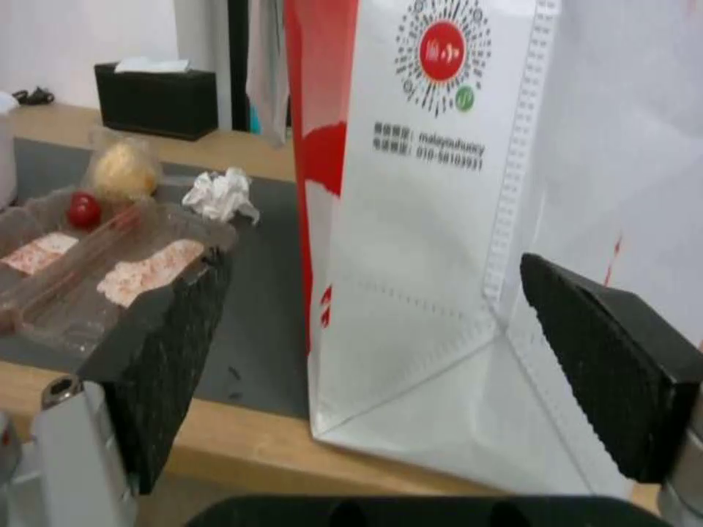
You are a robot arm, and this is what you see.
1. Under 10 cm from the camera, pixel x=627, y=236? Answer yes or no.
no
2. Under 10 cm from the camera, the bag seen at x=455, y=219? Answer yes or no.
no
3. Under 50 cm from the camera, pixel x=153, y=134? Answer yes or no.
no
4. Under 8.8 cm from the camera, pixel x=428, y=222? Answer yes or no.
no
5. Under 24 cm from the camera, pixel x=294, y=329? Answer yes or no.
no
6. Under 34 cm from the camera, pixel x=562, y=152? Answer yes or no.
yes
